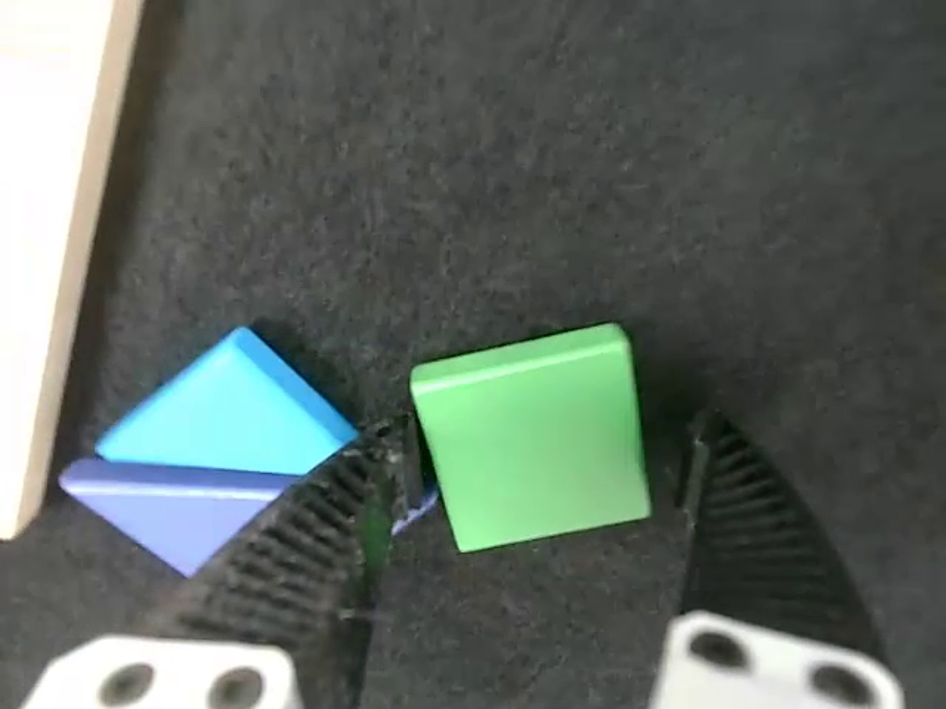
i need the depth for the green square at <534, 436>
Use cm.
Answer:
11.1 cm
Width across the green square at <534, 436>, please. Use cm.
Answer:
3.5 cm
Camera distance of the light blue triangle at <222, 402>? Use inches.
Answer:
4.3 in
